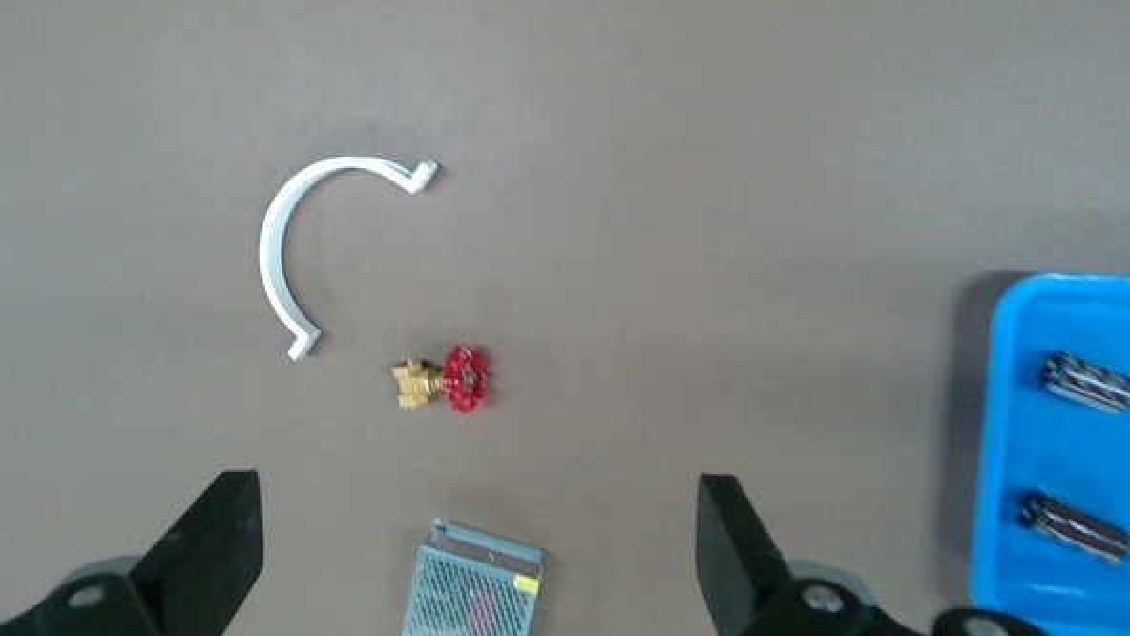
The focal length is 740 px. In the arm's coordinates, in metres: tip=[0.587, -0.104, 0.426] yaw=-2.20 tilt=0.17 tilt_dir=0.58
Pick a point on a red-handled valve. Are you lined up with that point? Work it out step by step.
Red-handled valve: at (466, 375)
Spot straight below the gripper: (597, 296)
Error right in the image ≈ -0.100 m
Error up in the image ≈ -0.058 m
Image right, in the arm's axes = (cos(yaw), sin(yaw)) = (cos(-2.20), sin(-2.20)) = (-0.589, -0.808)
Image up, in the arm's axes = (-sin(yaw), cos(yaw)) = (0.808, -0.589)
Move = error right × image right + error up × image up = -0.100 × (-0.589, -0.808) + (-0.058) × (0.808, -0.589) = (0.012, 0.115) m
Goal = tip + move = (0.587, -0.104) + (0.012, 0.115) = (0.599, 0.011) m
Length of the move = √(0.012² + 0.115²) = 0.116 m
Lined up (within 0.02 m)? 0.116 ≥ 0.02, so no
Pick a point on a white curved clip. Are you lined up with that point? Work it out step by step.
White curved clip: at (411, 180)
Spot straight below the gripper: (597, 296)
Error right in the image ≈ -0.143 m
Error up in the image ≈ 0.093 m
Image right, in the arm's axes = (cos(yaw), sin(yaw)) = (cos(-2.20), sin(-2.20)) = (-0.589, -0.808)
Image up, in the arm's axes = (-sin(yaw), cos(yaw)) = (0.808, -0.589)
Move = error right × image right + error up × image up = -0.143 × (-0.589, -0.808) + 0.093 × (0.808, -0.589) = (0.159, 0.061) m
Goal = tip + move = (0.587, -0.104) + (0.159, 0.061) = (0.746, -0.043) m
Length of the move = √(0.159² + 0.061²) = 0.170 m
Lined up (within 0.02 m)? 0.170 ≥ 0.02, so no
